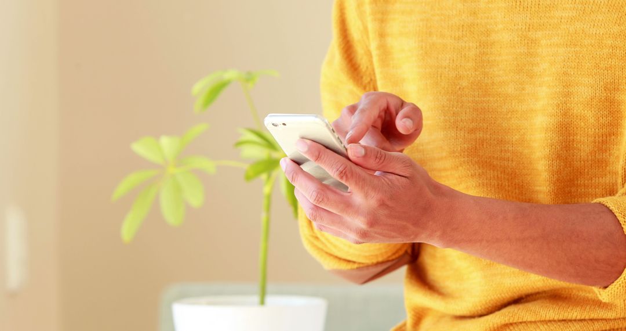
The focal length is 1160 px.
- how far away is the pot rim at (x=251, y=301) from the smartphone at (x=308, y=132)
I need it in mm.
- 582 millimeters
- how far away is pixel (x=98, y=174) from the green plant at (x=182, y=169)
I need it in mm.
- 538 millimeters
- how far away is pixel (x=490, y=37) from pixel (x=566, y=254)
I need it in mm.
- 262 millimeters
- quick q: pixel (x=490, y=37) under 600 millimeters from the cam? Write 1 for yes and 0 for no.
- 0
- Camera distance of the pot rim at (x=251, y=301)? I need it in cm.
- It's 154.6 centimeters away.
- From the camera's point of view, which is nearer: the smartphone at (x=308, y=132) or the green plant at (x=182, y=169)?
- The smartphone is the nearer one.
